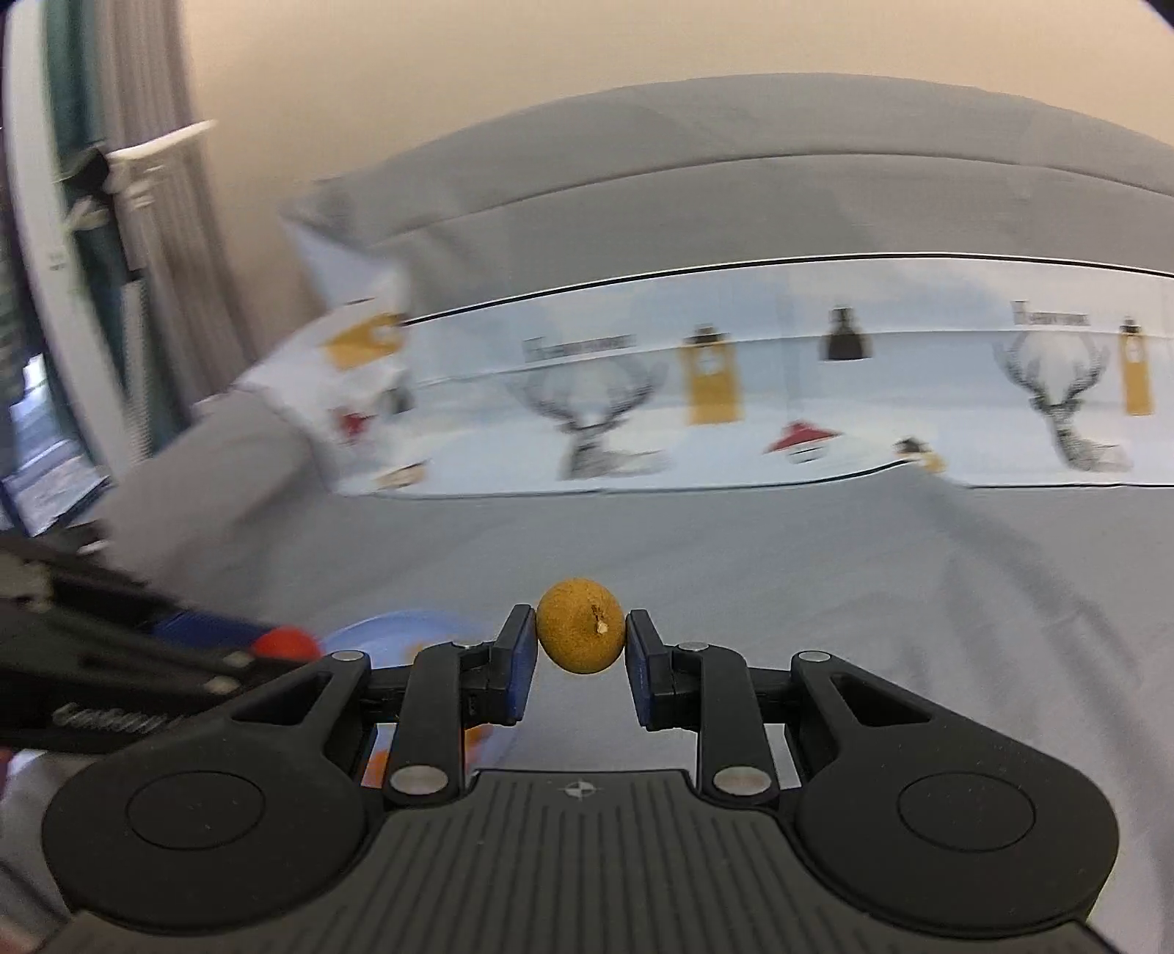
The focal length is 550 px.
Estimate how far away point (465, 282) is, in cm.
65.2
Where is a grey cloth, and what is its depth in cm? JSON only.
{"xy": [658, 177], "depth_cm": 55.2}
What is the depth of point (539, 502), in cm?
58.2
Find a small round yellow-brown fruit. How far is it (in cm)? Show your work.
Location: (580, 617)
Opposite edges: (580, 578), (580, 674)
Size in pixels = 674 − 578 = 96 px
True size ≈ 2.2 cm
Distance from the camera = focal length × true size ÷ size in pixels = 550 × 2.2 ÷ 96 = 12.6 cm
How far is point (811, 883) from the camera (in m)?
0.04
